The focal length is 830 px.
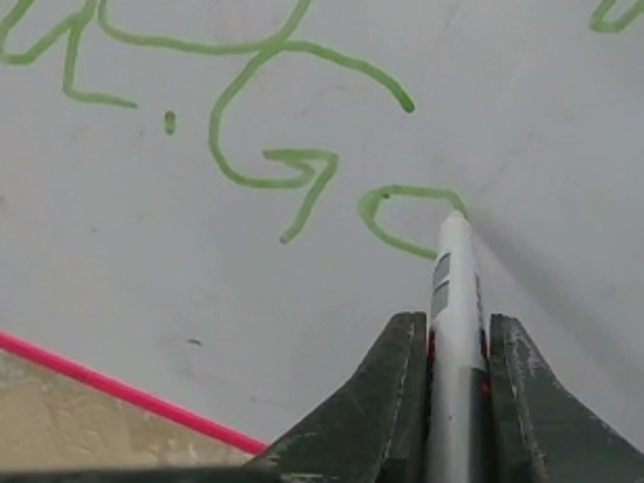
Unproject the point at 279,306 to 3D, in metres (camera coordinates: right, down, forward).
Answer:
(-0.012, 0.019, 0.243)

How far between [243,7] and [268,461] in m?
0.141

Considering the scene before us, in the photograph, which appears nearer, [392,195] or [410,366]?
[410,366]

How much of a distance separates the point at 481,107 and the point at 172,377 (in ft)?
0.437

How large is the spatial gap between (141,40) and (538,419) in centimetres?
15.5

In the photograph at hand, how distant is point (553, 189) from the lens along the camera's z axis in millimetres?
200

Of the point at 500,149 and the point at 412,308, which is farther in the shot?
the point at 412,308

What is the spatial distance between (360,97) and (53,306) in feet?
0.402

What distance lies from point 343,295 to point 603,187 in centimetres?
7.9

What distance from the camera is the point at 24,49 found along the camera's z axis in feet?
0.736

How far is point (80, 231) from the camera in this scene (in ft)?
0.817

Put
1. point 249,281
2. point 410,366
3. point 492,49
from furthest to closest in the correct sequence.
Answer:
1. point 249,281
2. point 492,49
3. point 410,366

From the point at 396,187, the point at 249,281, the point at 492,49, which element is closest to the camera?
the point at 492,49

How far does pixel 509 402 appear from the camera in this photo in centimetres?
10.2

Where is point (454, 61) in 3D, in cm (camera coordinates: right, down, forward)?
(3.1, -4.3, 19.2)

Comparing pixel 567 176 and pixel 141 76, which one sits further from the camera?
pixel 141 76

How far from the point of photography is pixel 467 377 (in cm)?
12.3

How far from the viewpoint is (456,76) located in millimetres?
194

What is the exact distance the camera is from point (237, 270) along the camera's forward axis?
0.789 feet

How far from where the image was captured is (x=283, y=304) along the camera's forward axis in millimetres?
242

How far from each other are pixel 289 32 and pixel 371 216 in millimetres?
52

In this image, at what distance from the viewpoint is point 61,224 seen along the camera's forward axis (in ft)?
0.819

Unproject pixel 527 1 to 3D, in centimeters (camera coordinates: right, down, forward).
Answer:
(4.6, -5.4, 18.0)
